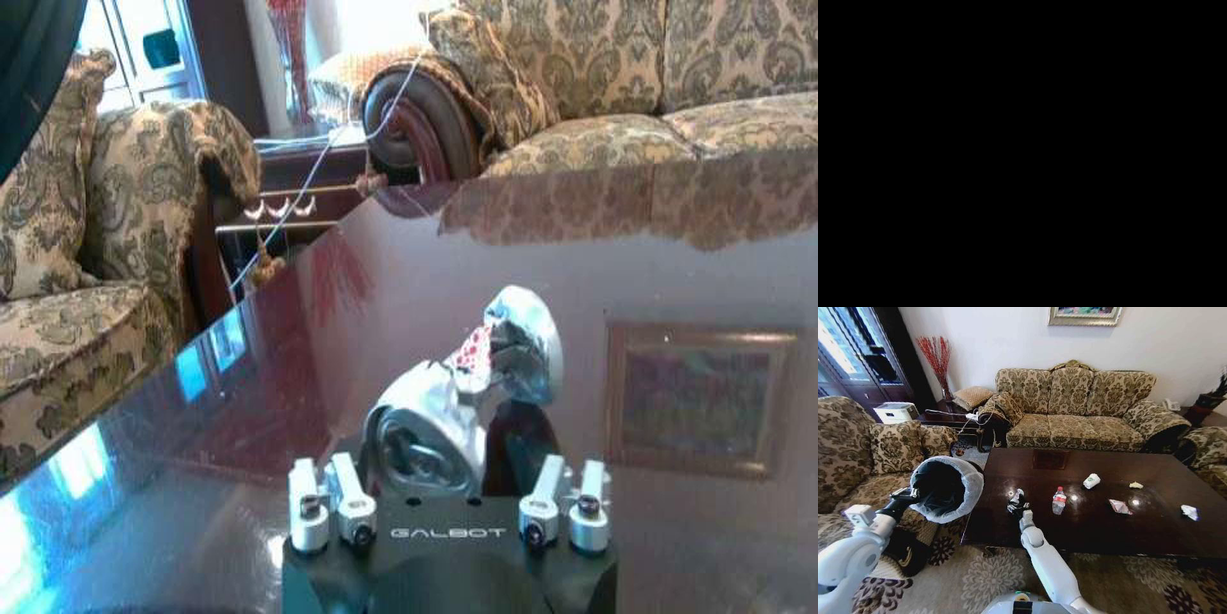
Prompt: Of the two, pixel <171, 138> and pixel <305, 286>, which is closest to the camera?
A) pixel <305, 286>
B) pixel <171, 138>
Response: A

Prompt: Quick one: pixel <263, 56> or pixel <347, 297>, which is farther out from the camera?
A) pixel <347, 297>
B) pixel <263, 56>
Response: B

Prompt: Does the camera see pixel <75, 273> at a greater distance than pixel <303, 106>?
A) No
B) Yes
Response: A

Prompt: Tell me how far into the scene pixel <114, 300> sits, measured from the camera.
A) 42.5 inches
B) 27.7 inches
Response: B

